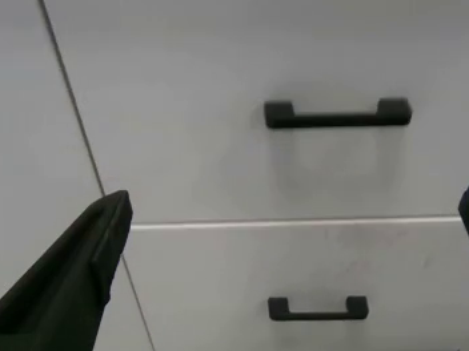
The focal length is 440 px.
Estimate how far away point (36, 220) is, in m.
0.371
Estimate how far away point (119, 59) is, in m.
0.279
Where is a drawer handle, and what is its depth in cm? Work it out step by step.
Position in the image: (392, 115)
Endpoints: (264, 115), (410, 112)
Span in the image = sqrt((410 - 264)**2 + (115 - 112)**2) = 146 px
Actual span ~ 10.0 cm
Distance = focal length * actual span / span in the image = 440 * 10.0 / 146 = 30.1 cm
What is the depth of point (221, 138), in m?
0.321
